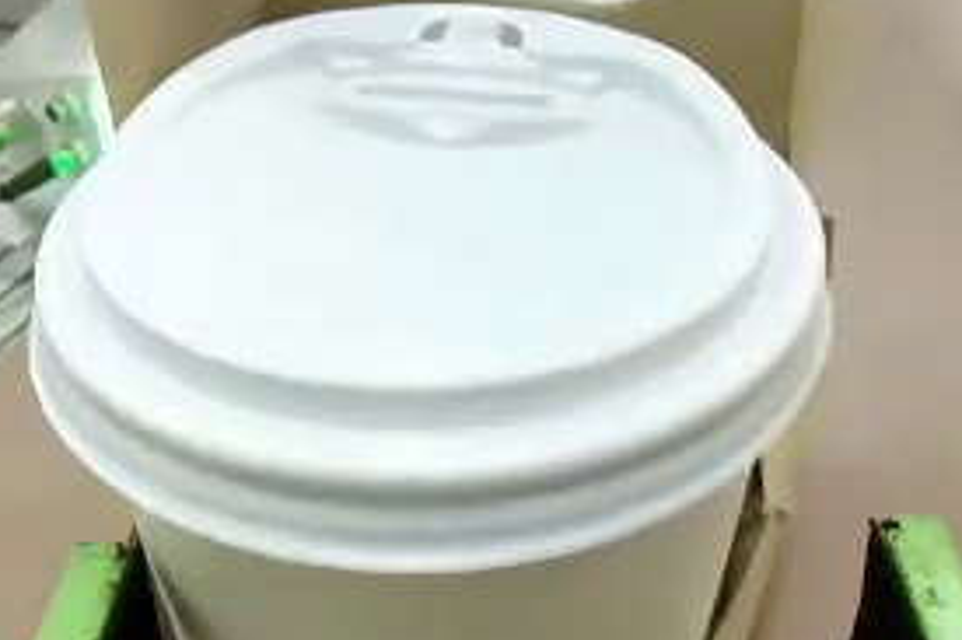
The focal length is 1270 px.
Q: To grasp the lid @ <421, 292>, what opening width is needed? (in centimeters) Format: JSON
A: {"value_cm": 7.7}
